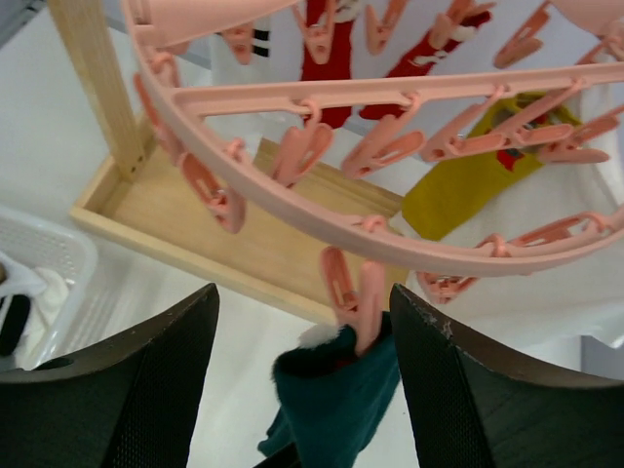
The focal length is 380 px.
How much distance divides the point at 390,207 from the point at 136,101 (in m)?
0.47

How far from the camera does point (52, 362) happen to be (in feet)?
0.25

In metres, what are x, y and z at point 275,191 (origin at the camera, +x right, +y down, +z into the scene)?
(-0.014, -0.018, 0.151)

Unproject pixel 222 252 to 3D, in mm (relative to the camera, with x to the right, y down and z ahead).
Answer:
(-134, 22, 575)

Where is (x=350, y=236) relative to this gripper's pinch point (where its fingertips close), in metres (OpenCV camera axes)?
(0.019, -0.020, 0.006)

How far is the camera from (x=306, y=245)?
610 millimetres

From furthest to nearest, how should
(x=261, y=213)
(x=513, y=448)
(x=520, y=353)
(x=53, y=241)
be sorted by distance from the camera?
(x=261, y=213) → (x=53, y=241) → (x=520, y=353) → (x=513, y=448)

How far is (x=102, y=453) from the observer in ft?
0.22

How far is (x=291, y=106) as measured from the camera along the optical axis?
0.18 meters

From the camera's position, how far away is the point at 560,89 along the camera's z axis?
244 millimetres

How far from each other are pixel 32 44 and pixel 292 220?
746 millimetres

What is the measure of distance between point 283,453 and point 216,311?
0.18 m

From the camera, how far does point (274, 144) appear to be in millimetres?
609

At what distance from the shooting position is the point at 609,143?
305mm

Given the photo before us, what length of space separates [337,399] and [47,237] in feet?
1.40

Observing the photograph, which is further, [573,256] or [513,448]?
[573,256]

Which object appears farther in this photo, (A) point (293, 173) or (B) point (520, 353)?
(A) point (293, 173)

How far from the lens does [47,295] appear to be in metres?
0.49

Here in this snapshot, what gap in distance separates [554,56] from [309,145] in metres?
0.46

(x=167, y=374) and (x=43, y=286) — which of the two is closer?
(x=167, y=374)

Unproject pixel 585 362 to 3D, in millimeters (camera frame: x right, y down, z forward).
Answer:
(470, 215, 649)

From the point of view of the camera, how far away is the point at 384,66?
0.60 m

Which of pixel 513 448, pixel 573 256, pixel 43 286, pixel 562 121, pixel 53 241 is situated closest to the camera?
pixel 513 448

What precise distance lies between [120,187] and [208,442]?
1.257 feet

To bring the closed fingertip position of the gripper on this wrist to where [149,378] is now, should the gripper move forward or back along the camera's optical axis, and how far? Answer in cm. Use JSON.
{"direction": "back", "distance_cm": 6.7}

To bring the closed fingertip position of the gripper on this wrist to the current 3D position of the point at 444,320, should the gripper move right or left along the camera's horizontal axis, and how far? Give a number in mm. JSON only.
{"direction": "right", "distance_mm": 41}

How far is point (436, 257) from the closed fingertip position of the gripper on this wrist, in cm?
5.7
